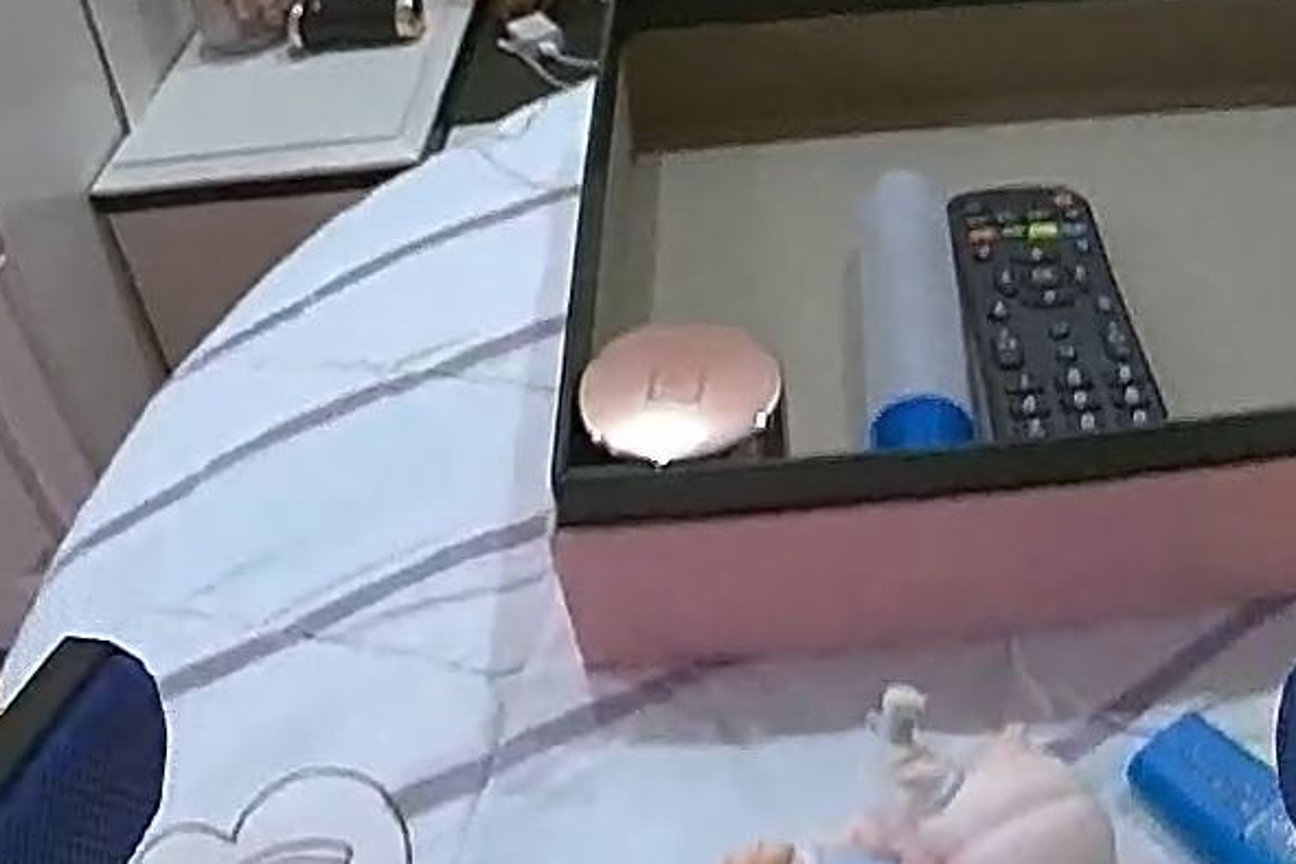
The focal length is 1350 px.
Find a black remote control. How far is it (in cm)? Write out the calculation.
Pixel: (1051, 334)
Edge pixels: (966, 325), (1122, 298)
Span in the image = sqrt((1122 - 966)^2 + (325 - 298)^2) = 158 px
True span ≈ 4.4 cm
Distance = focal length * true span / span in the image = 1350 * 4.4 / 158 = 37.6 cm
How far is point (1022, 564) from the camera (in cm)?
28.2
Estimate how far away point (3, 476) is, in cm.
104.5
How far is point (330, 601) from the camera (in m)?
0.317
